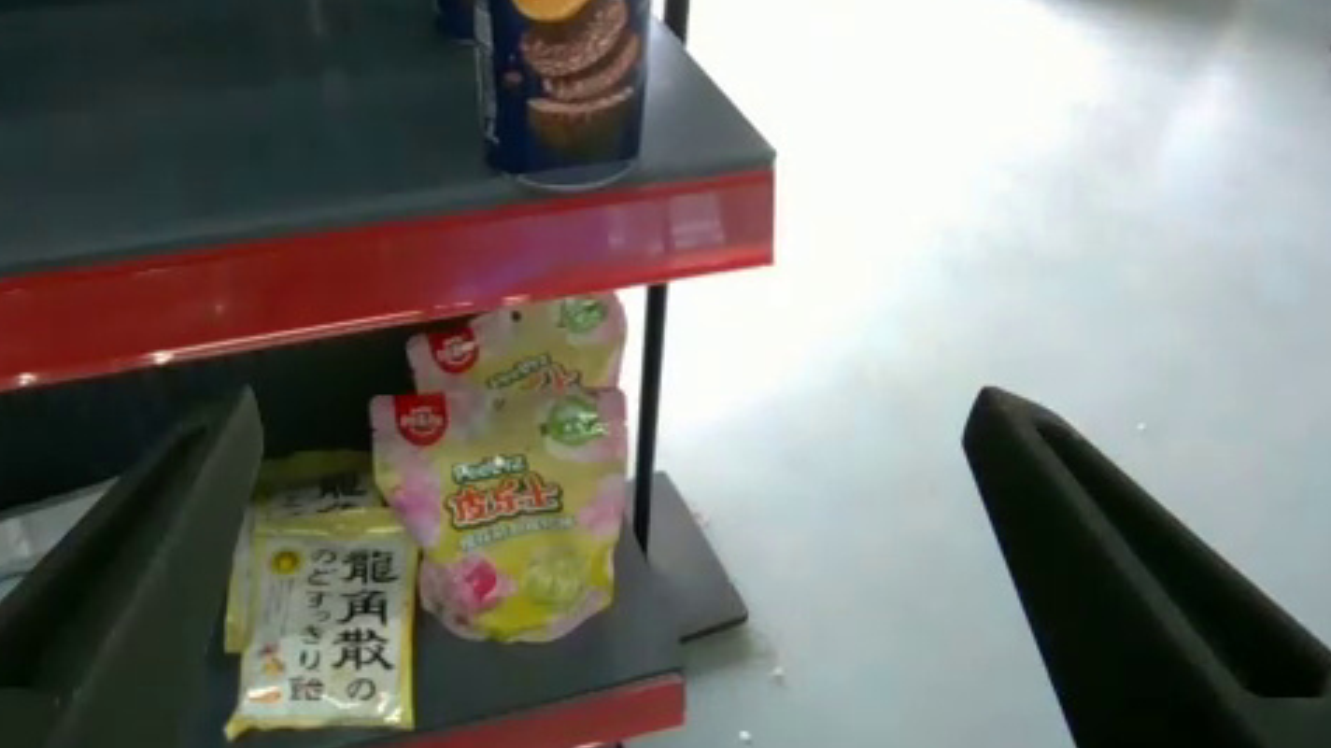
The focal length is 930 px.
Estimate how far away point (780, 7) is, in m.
2.70
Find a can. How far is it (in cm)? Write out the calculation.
Pixel: (561, 12)
Endpoints: (480, 67), (645, 67)
Size in the image = 645 - 480 = 165 px
Physical size ≈ 6.1 cm
Distance from the camera = focal length × physical size / size in the image = 930 × 6.1 / 165 = 34.4 cm
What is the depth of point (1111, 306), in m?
1.82
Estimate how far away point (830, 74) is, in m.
2.41
